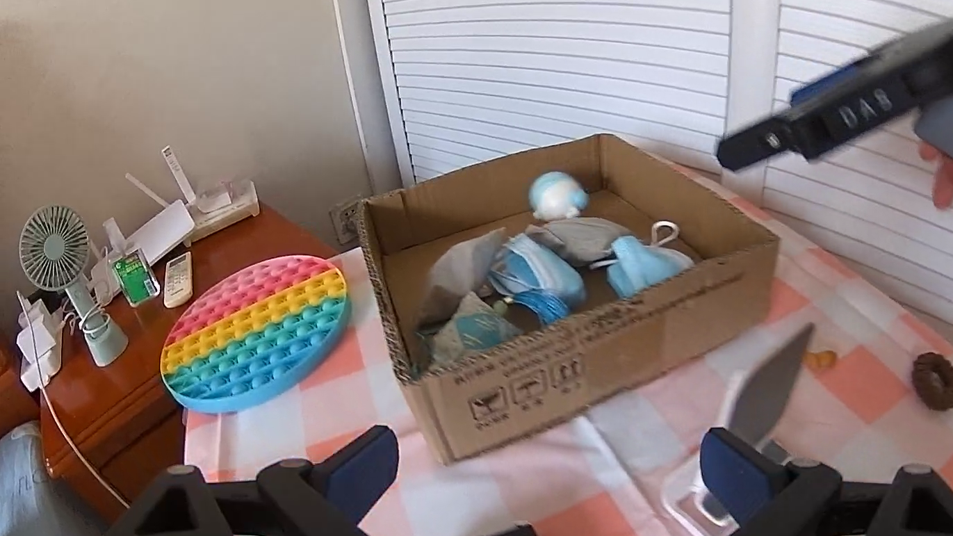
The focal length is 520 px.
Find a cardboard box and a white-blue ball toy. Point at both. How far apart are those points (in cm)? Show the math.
Cardboard box: pixel (495, 397), depth: about 27.8 cm
White-blue ball toy: pixel (557, 196), depth: about 44.9 cm
Gap across the image: about 15.2 cm
Depth gap = 44.9 - 27.8 = 17.1 cm
Distance = sqrt(gap across the image^2 + depth gap^2) = sqrt(15.2^2 + 17.1^2) = 22.9 cm
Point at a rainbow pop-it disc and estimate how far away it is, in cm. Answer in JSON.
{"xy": [256, 334], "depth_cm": 39.4}
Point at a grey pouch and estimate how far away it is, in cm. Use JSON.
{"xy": [580, 240], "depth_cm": 38.3}
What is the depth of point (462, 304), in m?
0.34
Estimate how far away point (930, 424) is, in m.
0.27
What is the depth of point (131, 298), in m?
0.55
